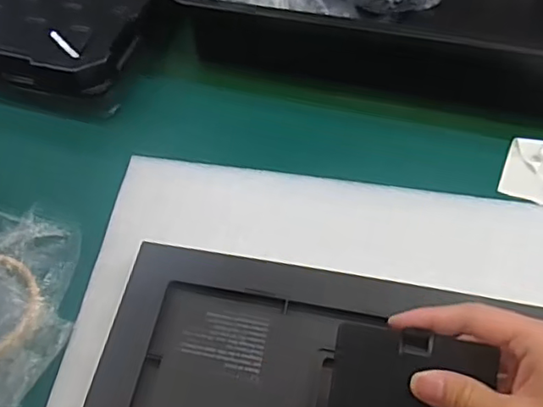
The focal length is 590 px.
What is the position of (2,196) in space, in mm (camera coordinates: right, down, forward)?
(-308, -7, 650)

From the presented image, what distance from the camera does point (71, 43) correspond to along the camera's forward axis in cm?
55.6

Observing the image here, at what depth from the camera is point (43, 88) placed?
516 millimetres

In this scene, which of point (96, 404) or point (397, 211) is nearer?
point (96, 404)

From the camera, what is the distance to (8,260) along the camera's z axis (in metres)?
0.428

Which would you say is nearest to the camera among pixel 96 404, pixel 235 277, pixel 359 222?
pixel 96 404

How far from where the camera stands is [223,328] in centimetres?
38.3

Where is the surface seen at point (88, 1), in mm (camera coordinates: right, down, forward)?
(-191, -208, 608)

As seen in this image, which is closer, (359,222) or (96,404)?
(96,404)

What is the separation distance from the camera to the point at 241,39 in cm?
61.4

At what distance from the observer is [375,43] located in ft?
2.030

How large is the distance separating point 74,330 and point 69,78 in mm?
226

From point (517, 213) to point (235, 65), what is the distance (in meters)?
0.309

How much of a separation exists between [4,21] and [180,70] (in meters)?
0.178

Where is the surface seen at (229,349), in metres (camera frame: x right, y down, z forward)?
(-0.029, 0.095, 0.375)

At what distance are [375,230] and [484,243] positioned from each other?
0.080m

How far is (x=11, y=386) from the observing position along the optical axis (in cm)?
37.8

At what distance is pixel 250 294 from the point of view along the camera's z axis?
0.407 meters

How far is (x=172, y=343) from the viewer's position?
1.230ft

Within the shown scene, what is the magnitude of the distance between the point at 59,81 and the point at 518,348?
0.412 m

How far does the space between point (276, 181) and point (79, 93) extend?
190mm

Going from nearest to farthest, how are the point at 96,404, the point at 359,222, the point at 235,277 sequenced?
the point at 96,404 → the point at 235,277 → the point at 359,222
